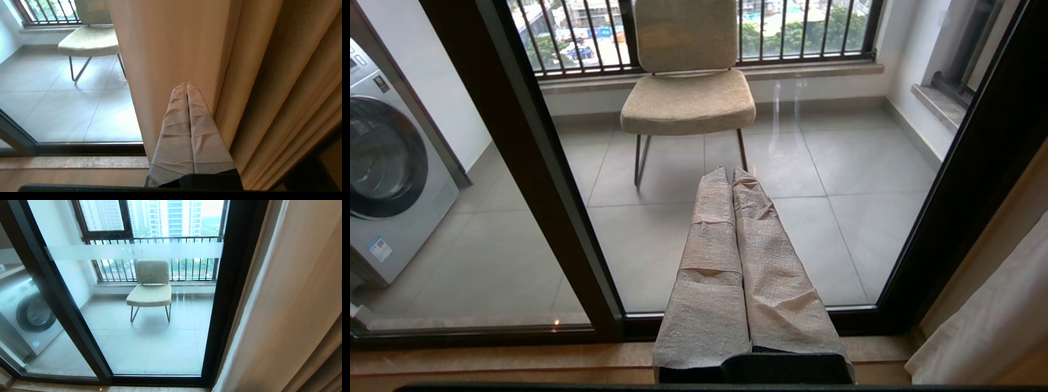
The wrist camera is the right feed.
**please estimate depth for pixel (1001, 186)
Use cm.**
59.5

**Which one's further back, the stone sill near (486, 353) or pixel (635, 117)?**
pixel (635, 117)

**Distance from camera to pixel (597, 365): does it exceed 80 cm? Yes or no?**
Yes.

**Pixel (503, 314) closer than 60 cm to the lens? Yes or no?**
No.

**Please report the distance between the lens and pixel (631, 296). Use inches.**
48.4

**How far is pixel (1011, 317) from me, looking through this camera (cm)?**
64.0

